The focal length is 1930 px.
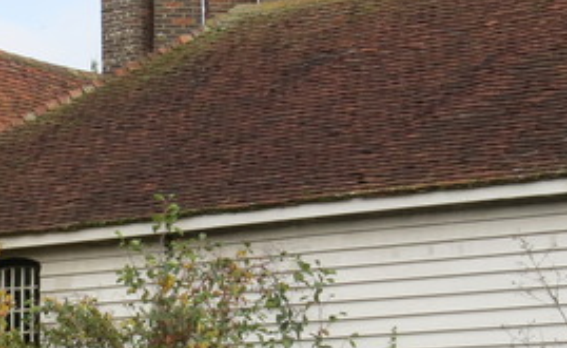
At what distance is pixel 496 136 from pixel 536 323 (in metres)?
2.07

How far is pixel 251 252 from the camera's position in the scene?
19.0m

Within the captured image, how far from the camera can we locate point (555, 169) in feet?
55.0

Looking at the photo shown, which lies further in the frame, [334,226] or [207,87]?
[207,87]

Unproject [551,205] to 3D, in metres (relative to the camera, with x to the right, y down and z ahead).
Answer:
(2.38, 0.28, 17.07)

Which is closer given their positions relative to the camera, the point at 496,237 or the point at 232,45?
the point at 496,237

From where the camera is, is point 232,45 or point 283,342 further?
point 232,45

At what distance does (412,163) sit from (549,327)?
2327 millimetres

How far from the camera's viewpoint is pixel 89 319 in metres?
16.8

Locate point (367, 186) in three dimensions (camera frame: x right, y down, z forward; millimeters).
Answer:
(792, 119, 18080)

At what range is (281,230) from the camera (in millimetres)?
18847

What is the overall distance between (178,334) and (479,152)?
332cm

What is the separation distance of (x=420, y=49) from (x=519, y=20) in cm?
114

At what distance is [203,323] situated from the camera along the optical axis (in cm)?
1673

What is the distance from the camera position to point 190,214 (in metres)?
19.2

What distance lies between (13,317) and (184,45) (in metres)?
4.85

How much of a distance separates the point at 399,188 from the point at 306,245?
1.39 metres

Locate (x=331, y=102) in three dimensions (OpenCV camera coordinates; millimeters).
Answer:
(518, -765, 20560)

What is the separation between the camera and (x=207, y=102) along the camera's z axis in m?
22.0

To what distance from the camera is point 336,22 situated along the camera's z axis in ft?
75.2

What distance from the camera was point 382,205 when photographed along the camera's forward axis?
17.8 metres
